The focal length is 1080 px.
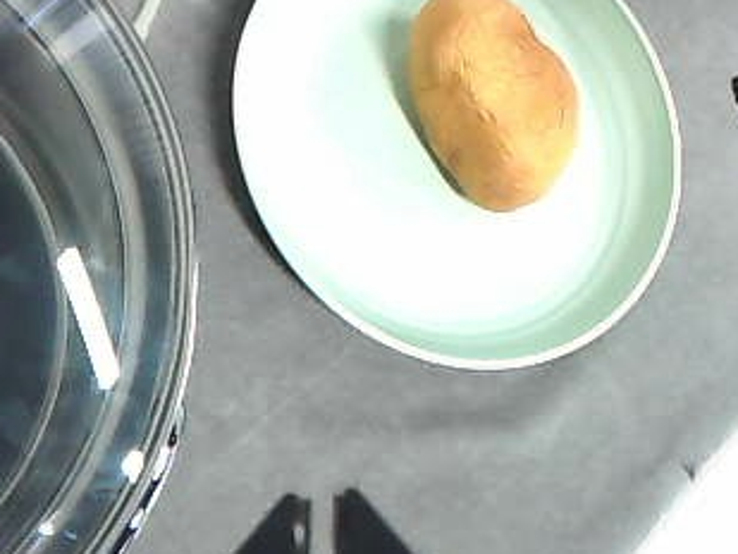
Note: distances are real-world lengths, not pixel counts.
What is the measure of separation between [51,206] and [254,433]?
0.12m

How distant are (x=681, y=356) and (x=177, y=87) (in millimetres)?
253

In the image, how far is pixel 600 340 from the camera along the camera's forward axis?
1.585 ft

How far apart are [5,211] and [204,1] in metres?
0.14

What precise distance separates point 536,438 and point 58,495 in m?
0.24

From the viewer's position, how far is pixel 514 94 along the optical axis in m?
0.44

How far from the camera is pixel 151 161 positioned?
0.29 metres

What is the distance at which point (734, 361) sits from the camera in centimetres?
50.4

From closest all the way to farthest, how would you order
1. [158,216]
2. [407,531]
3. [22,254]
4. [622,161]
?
[158,216] < [22,254] < [407,531] < [622,161]

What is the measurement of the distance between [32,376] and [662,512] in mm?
275

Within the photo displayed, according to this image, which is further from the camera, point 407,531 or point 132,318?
point 407,531

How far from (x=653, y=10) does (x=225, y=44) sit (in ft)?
0.71

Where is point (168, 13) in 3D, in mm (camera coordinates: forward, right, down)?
(444, -83, -109)

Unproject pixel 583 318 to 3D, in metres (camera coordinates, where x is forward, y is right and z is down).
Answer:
(0.463, 0.091, 0.018)

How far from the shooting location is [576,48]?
50.2cm

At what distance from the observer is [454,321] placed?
17.96 inches

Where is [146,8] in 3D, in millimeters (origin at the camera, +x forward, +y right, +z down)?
(311, -64, -78)

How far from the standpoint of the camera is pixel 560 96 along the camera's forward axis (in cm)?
44.8

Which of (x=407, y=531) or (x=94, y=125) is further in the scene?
(x=407, y=531)

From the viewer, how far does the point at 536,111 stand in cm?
44.0

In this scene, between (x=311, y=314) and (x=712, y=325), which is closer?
(x=311, y=314)

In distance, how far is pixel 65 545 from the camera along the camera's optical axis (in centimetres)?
26.8

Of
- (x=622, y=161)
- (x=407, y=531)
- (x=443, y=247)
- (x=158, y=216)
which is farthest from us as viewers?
(x=622, y=161)
